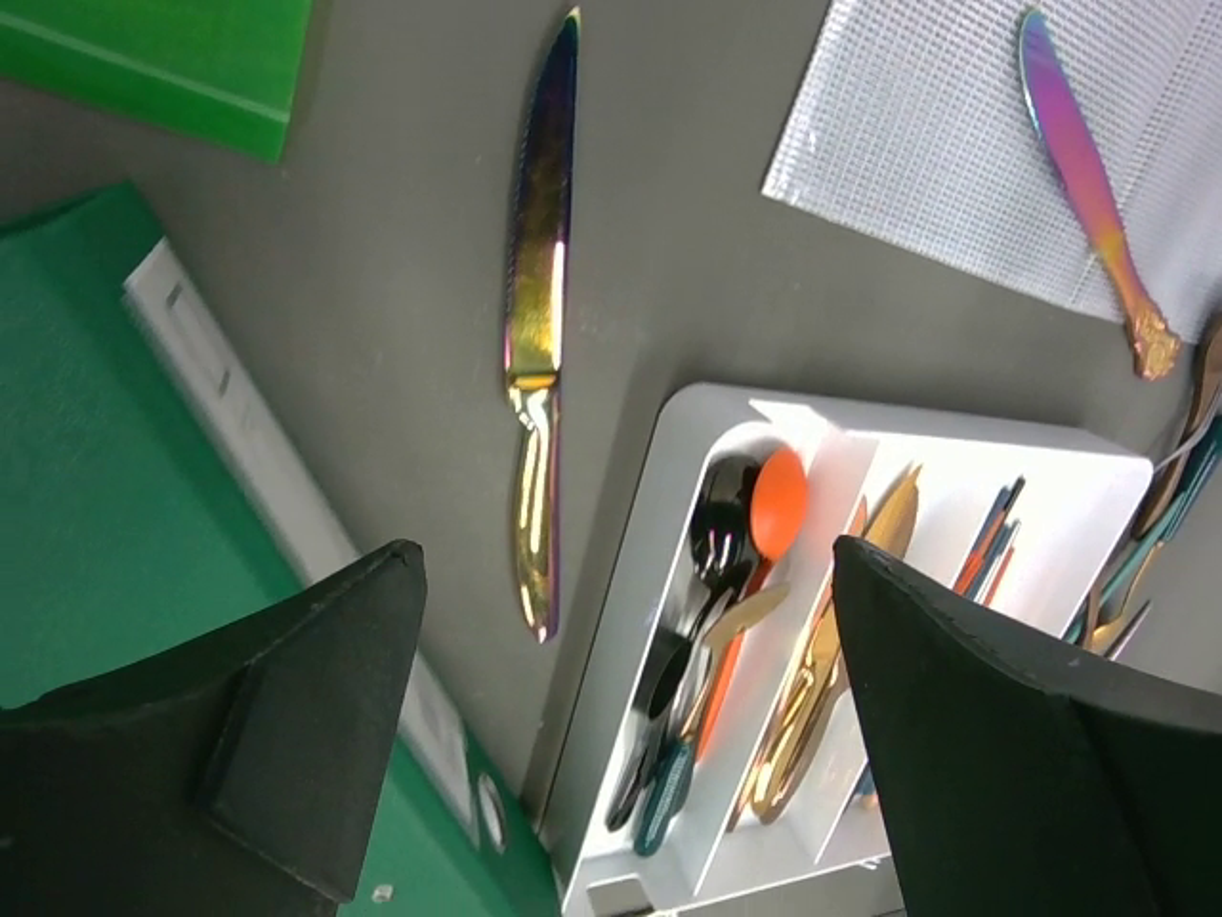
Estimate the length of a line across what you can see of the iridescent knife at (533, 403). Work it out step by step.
Actual size ~ 19.5 cm
Opposite edges: (526, 619), (546, 56)
Size in pixels = sqrt((546 - 526)**2 + (619 - 56)**2) = 563 px
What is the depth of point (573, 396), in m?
0.26
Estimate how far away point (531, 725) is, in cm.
32.4
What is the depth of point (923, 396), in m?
0.33
